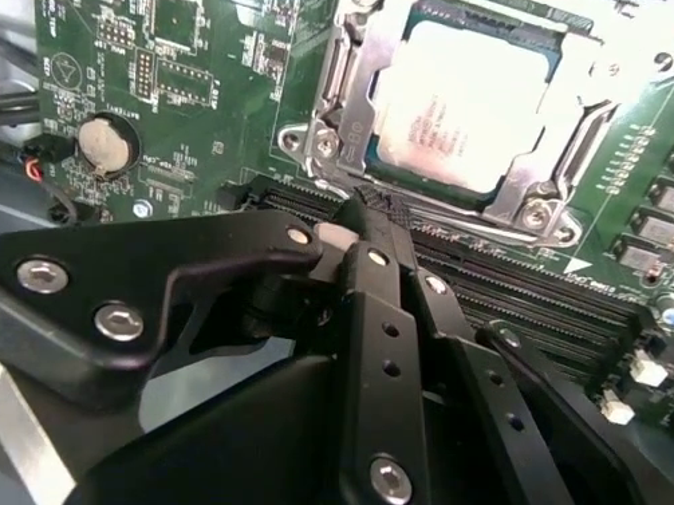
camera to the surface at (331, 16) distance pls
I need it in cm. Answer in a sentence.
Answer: It's about 15.5 cm away.
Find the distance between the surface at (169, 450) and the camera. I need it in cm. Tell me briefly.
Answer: Close to 6.1 cm.
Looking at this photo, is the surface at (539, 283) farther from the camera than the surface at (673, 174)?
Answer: Yes
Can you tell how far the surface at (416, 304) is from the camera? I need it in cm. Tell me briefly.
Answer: 11.6 cm, roughly.
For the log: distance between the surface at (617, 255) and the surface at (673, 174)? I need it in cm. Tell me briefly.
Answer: Somewhere around 3.1 cm.
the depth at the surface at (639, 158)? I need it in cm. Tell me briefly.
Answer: Estimated at 15.4 cm.
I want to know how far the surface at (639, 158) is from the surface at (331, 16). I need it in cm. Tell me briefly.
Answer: Around 9.9 cm.
